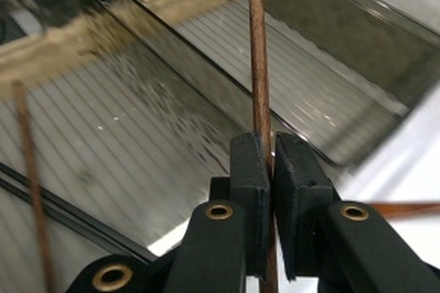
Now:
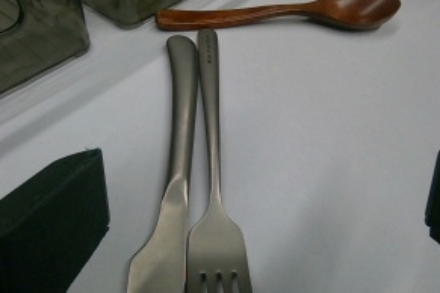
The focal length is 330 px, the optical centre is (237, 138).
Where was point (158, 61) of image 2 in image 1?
hidden
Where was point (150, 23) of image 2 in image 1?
hidden
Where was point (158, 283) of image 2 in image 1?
out of view
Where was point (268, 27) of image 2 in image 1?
[425, 220]
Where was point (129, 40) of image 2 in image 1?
hidden
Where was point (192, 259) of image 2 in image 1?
out of view
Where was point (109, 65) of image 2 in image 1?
hidden
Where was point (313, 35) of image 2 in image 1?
out of view
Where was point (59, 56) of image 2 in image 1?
hidden
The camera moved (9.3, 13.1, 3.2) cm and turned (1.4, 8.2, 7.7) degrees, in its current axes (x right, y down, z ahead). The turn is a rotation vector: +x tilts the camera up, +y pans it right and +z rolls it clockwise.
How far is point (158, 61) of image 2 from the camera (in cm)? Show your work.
In image 1: hidden, so can't triangulate
Depth by eye ≈ 19.8 cm
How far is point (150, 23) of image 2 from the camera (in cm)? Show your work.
In image 1: hidden, so can't triangulate
Depth by eye ≈ 22.0 cm
